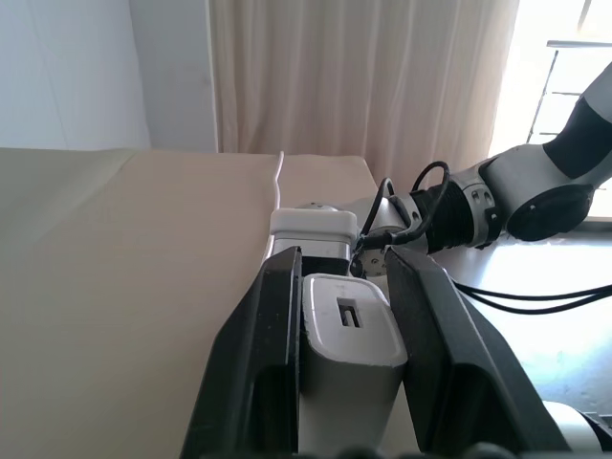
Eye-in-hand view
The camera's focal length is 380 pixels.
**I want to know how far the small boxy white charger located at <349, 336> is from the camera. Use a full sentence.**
The small boxy white charger located at <349, 336> appears at a camera distance of 3.0 inches.

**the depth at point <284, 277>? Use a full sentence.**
The image puts point <284, 277> at a depth of 3.2 inches.

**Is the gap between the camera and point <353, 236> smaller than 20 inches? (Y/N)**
Y

